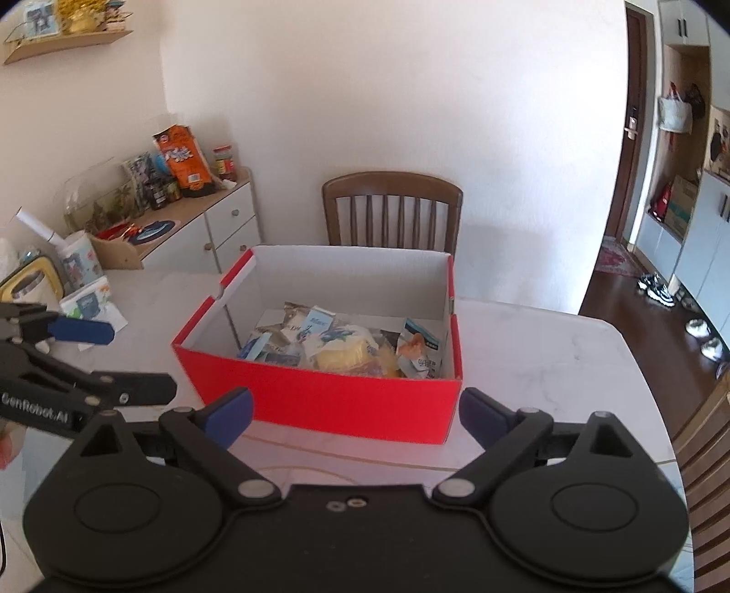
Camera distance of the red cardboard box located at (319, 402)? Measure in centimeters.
Looks like 30.4 centimeters.
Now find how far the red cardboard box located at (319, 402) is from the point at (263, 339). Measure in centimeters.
I get 10.5 centimeters.
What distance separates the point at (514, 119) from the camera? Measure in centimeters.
Roughly 83.4 centimeters.
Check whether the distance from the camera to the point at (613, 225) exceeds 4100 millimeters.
nope
